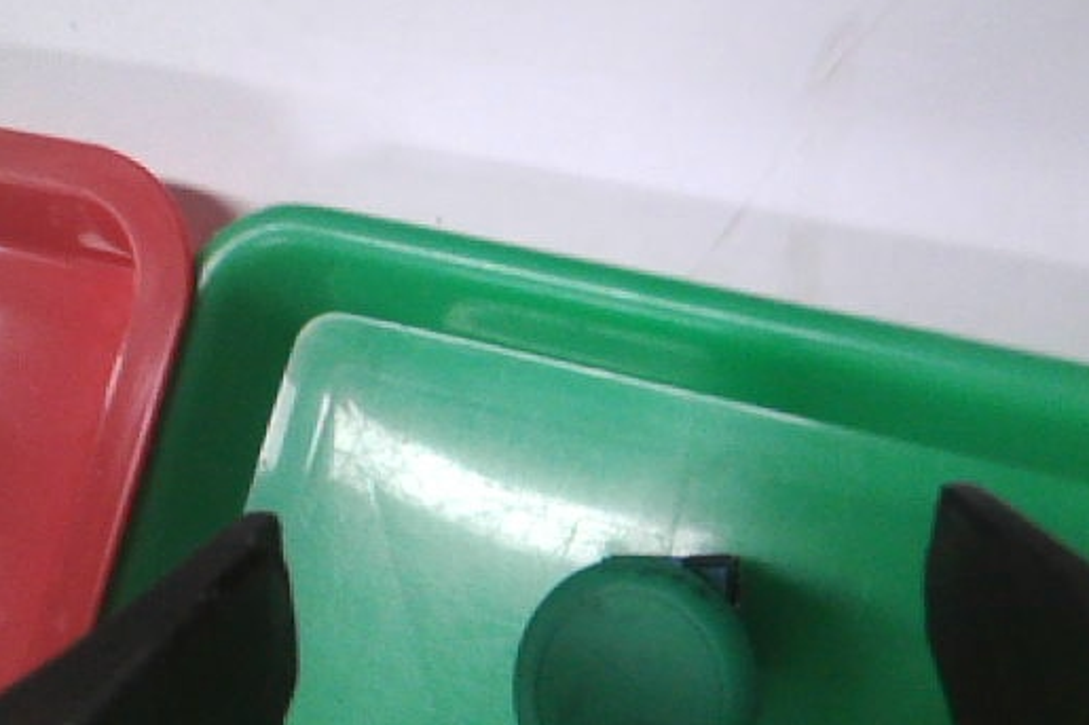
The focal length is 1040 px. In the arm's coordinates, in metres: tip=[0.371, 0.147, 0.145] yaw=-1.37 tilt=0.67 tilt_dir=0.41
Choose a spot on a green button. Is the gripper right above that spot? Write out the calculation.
Green button: pixel (635, 666)
Spot straight below the gripper: (672, 589)
Offset right in the picture ≈ -0.006 m
Offset up in the picture ≈ -0.011 m
Picture right, in the arm's axes = (cos(yaw), sin(yaw)) = (cos(-1.37), sin(-1.37)) = (0.199, -0.980)
Picture up, in the arm's axes = (-sin(yaw), cos(yaw)) = (0.980, 0.199)
Move = offset right × picture right + offset up × picture up = -0.006 × (0.199, -0.980) + (-0.011) × (0.980, 0.199) = (-0.012, 0.004) m
Goal = tip + move = (0.371, 0.147) + (-0.012, 0.004) = (0.359, 0.151) m
Distance to move = √((-0.012)² + 0.004²) = 0.013 m
Lined up (within 0.02 m)? 0.013 < 0.02, so yes
